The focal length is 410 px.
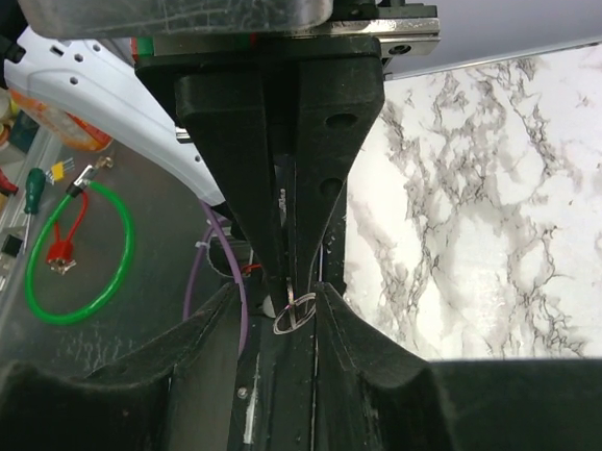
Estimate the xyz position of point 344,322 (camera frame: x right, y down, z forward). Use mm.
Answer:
(11, 24, 101)

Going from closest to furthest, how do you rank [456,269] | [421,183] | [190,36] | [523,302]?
1. [190,36]
2. [523,302]
3. [456,269]
4. [421,183]

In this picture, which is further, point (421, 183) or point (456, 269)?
point (421, 183)

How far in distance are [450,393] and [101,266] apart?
0.62 meters

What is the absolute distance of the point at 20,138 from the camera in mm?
1930

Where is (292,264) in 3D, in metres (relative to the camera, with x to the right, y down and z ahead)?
(-0.004, 0.015, 0.160)

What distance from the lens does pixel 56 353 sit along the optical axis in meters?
0.54

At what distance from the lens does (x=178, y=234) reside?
56.2 cm

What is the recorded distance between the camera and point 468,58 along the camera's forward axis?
1.940 feet

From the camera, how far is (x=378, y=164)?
0.52 metres

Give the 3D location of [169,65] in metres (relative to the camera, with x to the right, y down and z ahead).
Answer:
(-0.031, -0.038, 0.096)

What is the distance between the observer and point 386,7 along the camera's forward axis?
10.9 centimetres

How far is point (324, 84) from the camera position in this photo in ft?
0.33

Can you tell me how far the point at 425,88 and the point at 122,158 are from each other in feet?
1.59

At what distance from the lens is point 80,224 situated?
630mm

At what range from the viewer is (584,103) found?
476mm

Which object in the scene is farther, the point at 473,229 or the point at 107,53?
the point at 473,229

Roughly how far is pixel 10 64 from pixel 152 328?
12.87 inches

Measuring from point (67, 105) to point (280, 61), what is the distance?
0.29 metres

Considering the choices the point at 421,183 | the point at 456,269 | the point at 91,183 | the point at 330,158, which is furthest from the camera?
the point at 91,183

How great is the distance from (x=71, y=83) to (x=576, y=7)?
1.918 ft

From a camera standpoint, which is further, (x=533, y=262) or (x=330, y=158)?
(x=533, y=262)

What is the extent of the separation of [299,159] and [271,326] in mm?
365
